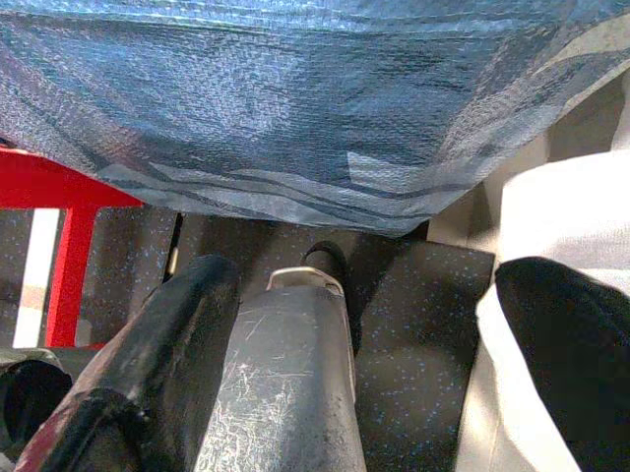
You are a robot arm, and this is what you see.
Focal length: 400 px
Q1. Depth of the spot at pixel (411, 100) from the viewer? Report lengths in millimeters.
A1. 150 millimeters

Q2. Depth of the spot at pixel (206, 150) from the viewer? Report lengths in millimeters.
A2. 219 millimeters

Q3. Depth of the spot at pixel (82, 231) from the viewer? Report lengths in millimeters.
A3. 553 millimeters

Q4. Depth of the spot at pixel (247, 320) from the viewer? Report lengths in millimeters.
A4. 174 millimeters

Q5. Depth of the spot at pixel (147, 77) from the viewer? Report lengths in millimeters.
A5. 159 millimeters

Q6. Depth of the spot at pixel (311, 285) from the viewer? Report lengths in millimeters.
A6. 269 millimeters

